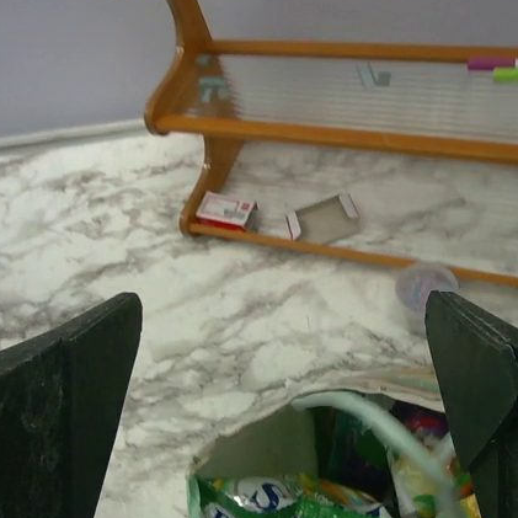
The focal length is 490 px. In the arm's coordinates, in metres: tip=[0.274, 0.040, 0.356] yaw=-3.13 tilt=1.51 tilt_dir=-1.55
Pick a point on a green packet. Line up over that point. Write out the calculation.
Green packet: pixel (287, 503)
Where the gripper would land: (372, 484)
Gap right in the picture ≈ -0.025 m
Gap up in the picture ≈ -0.041 m
Picture right, in the arm's axes = (cos(yaw), sin(yaw)) = (cos(-3.13), sin(-3.13)) = (-1.000, -0.012)
Picture up, in the arm's axes = (-sin(yaw), cos(yaw)) = (0.012, -1.000)
Move = gap right · picture right + gap up · picture up = -0.025 · (-1.000, -0.012) + (-0.041) · (0.012, -1.000) = (0.025, 0.041) m
Target = tip + move = (0.274, 0.040) + (0.025, 0.041) = (0.299, 0.081) m
Length of the move = √(0.025² + 0.041²) = 0.048 m
Lined up before moving (within 0.02 m)? 0.048 ≥ 0.02, so no
